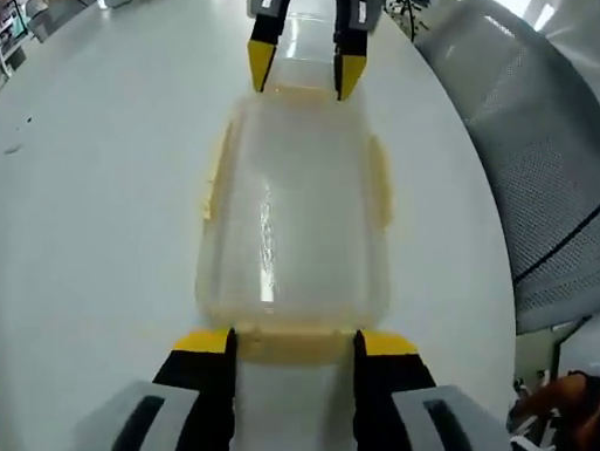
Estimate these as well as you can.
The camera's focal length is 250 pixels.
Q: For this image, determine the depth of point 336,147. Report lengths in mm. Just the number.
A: 178
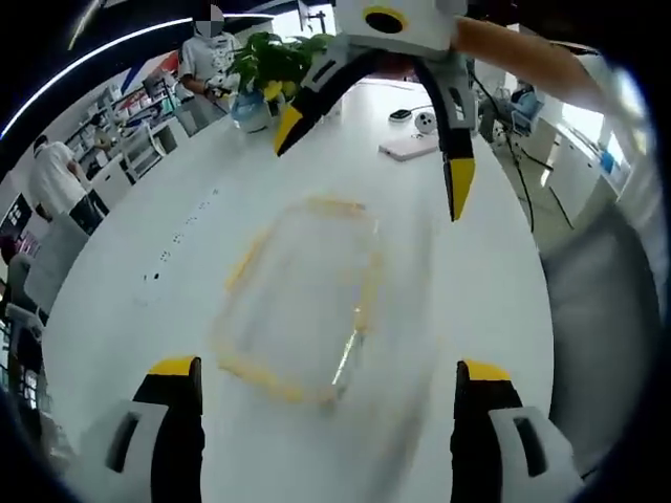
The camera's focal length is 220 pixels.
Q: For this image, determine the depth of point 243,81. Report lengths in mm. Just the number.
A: 428
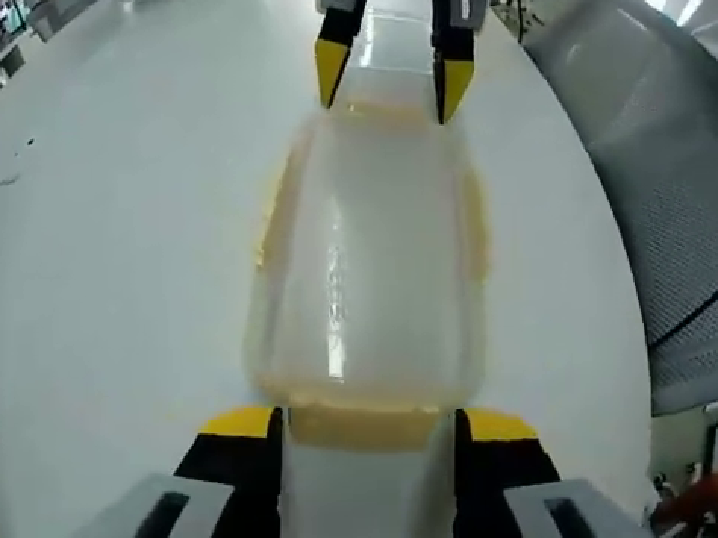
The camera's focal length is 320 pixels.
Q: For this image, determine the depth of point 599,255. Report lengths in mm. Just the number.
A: 174
